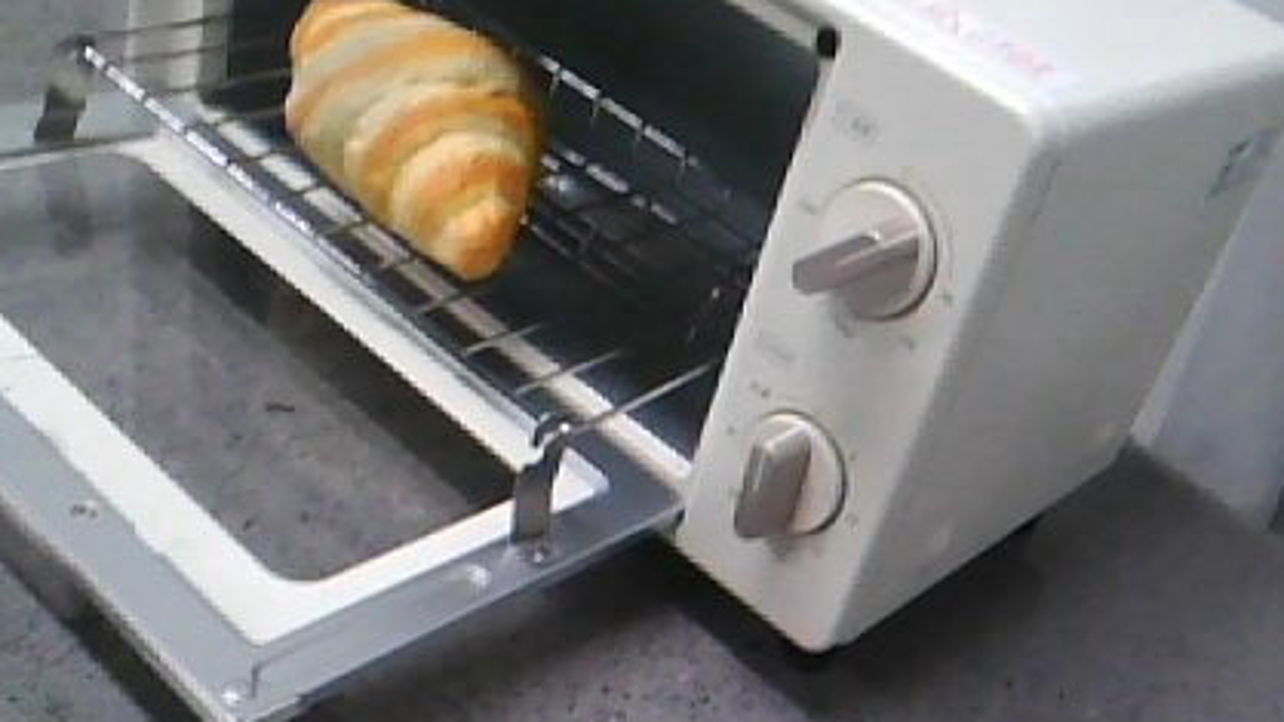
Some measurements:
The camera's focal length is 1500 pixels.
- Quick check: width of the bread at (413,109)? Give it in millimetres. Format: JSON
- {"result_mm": 67}
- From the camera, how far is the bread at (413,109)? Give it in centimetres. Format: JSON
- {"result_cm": 48.1}
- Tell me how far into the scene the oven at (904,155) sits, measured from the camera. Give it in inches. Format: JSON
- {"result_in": 15.5}
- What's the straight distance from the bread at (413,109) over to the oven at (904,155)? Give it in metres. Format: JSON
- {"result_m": 0.178}
